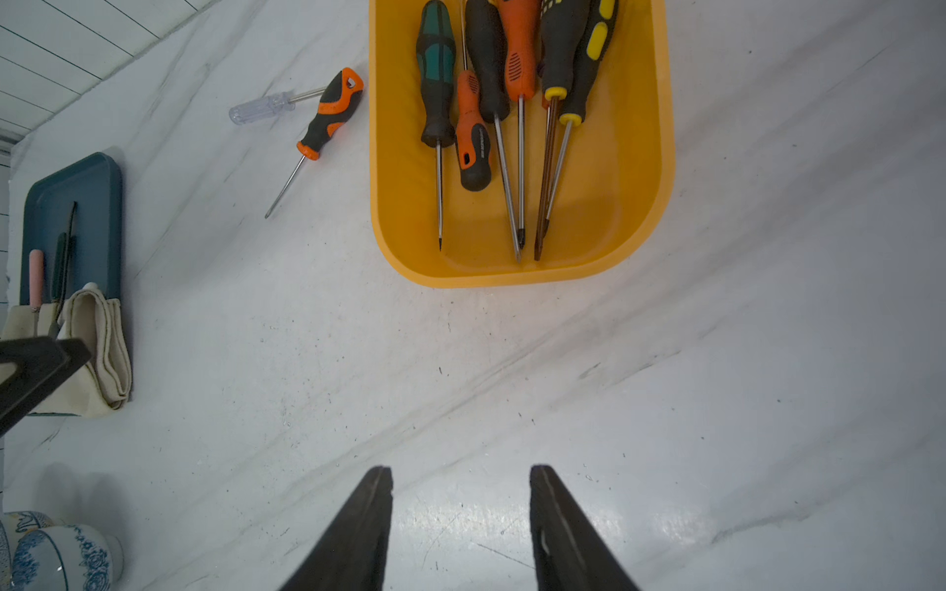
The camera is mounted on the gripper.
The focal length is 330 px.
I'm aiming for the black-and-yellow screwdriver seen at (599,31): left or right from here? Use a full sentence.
Relative to the gripper, the black-and-yellow screwdriver seen at (599,31) is on the right.

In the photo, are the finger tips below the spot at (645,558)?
No.

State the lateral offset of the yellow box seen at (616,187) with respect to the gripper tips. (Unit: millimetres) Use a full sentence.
The side-to-side move that centers the gripper on the yellow box seen at (616,187) is 100 millimetres to the right.

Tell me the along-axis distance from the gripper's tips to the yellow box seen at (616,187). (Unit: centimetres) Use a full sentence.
The remaining forward travel before the fingers are even with the yellow box seen at (616,187) is 16.1 centimetres.

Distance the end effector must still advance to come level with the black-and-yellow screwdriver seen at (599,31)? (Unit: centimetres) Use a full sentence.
Measured along the approach axis, the fingertips are short of the black-and-yellow screwdriver seen at (599,31) by 18.9 centimetres.

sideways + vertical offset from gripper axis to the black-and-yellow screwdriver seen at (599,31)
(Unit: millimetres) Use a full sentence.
In the end effector's frame, pointing the fingers straight at the black-and-yellow screwdriver seen at (599,31) calls for a shift of 84 millimetres to the right and 133 millimetres up.

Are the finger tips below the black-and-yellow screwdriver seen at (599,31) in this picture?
Yes.

